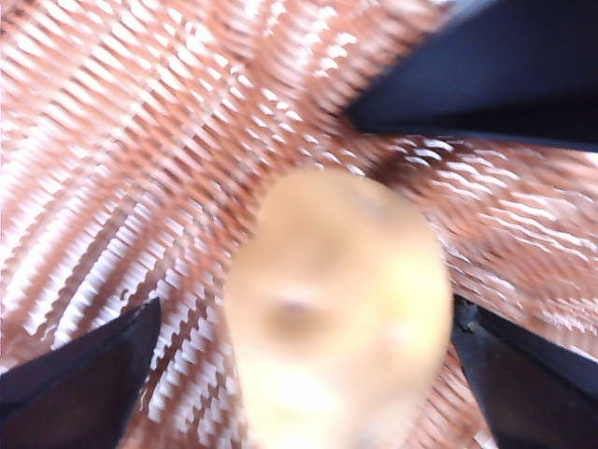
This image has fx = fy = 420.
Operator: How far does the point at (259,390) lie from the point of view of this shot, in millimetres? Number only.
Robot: 99
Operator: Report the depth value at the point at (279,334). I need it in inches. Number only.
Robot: 3.8
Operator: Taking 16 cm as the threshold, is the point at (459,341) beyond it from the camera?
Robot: no
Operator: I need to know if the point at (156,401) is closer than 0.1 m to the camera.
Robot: no
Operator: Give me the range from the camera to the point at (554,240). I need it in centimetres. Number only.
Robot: 14.5
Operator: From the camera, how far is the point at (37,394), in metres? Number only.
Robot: 0.072
